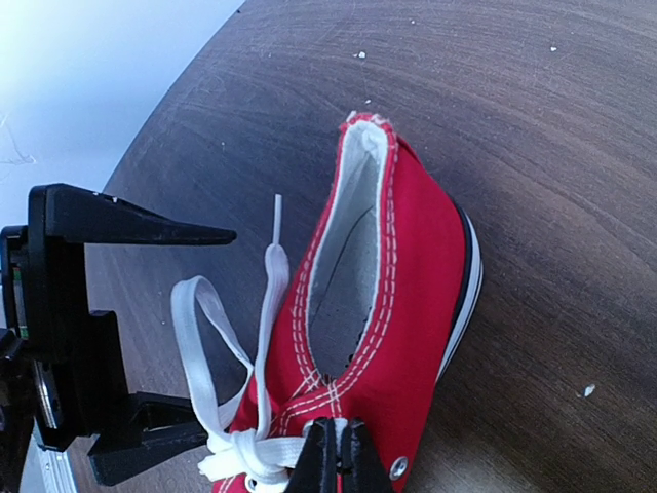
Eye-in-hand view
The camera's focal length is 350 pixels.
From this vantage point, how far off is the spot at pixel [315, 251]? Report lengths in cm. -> The spot at pixel [315, 251] sits about 11.4 cm away.
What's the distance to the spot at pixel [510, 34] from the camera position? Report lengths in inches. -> I'd say 6.8 in.
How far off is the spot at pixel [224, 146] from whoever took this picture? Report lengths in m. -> About 0.290 m from the camera.
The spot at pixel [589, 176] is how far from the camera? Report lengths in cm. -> Looks like 12.4 cm.
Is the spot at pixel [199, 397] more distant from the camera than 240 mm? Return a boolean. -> false
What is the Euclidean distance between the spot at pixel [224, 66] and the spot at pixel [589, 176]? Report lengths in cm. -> I get 39.7 cm.
